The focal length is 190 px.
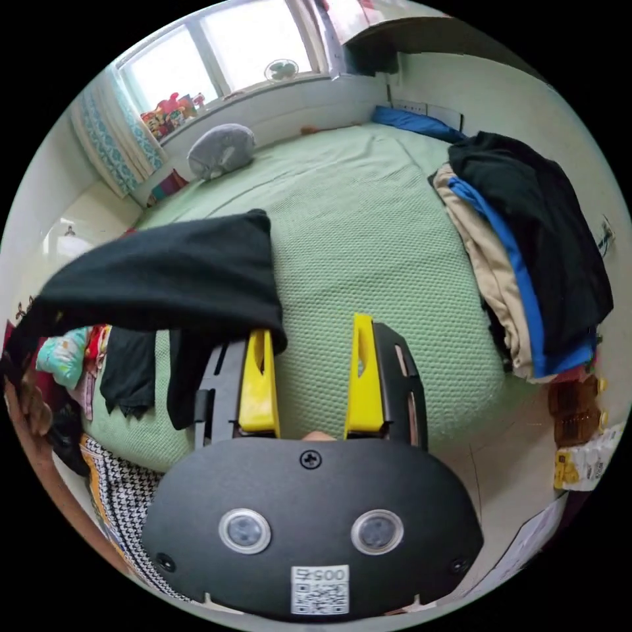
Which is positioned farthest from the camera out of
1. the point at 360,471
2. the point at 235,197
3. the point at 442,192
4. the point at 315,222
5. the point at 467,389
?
the point at 235,197

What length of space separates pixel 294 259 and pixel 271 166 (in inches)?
26.04

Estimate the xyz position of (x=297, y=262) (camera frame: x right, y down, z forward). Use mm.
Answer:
(-27, -96, 300)

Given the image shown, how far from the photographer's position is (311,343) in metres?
0.237

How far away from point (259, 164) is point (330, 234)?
79.8 centimetres

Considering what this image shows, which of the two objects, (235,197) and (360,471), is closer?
(360,471)

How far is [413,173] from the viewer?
34.8cm

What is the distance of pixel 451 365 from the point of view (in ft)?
0.586

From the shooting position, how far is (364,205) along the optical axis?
320 millimetres

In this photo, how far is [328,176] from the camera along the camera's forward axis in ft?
1.376

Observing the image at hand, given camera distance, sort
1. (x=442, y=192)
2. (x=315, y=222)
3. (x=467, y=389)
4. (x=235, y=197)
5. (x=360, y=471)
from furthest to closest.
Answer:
(x=235, y=197) > (x=315, y=222) > (x=442, y=192) > (x=467, y=389) > (x=360, y=471)

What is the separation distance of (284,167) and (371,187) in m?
0.445

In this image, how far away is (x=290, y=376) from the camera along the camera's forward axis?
226 mm

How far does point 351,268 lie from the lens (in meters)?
0.266

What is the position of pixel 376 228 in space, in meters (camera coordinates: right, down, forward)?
(0.107, -0.158, 0.286)

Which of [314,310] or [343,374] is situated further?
[314,310]

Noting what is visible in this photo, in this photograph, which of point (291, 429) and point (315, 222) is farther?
point (315, 222)

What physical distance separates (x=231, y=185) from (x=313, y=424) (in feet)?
2.960

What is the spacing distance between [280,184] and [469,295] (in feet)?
1.852

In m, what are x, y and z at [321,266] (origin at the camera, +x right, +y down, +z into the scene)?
(0.012, -0.082, 0.281)

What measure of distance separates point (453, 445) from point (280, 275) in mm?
358

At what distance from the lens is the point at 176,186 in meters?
0.973

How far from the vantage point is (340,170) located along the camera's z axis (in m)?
0.426
